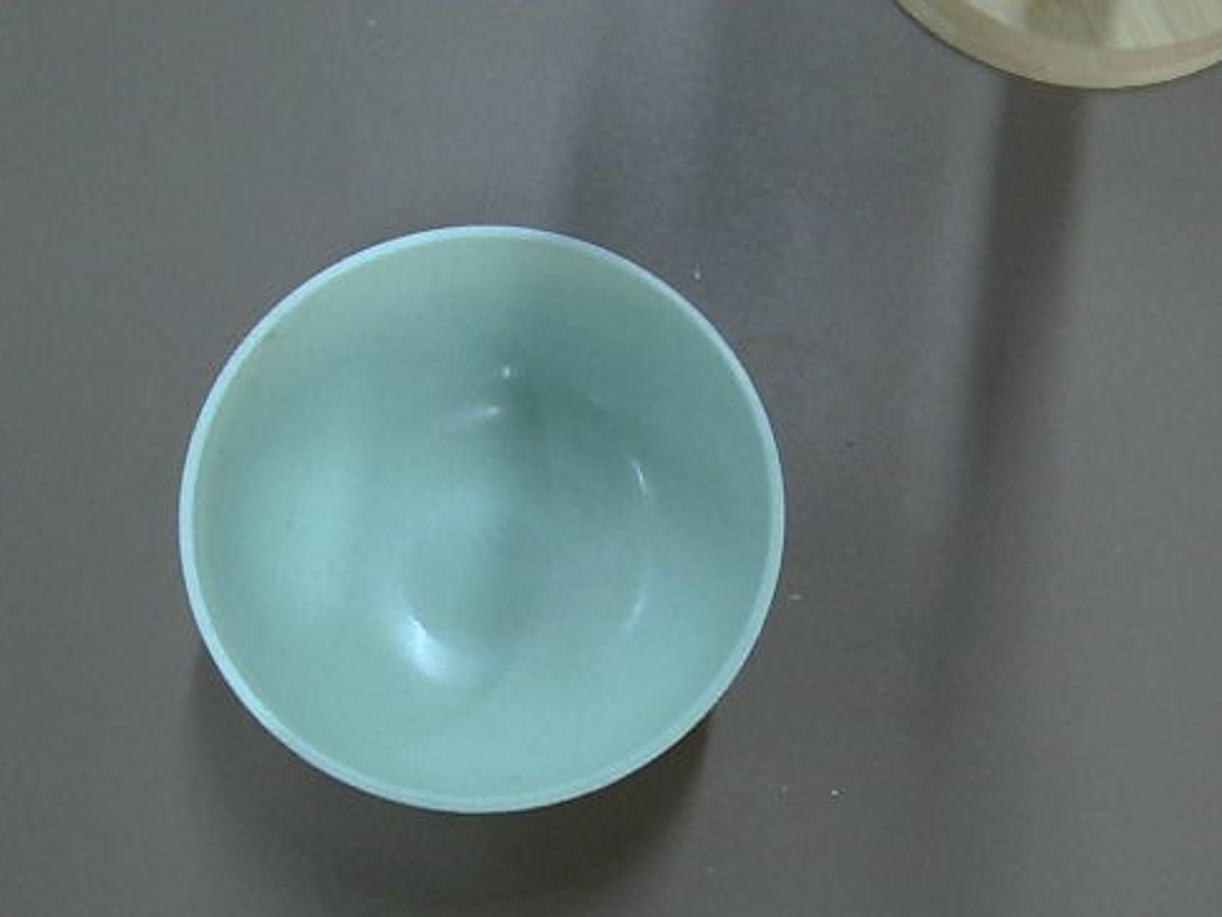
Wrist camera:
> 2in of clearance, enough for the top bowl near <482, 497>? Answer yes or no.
No.
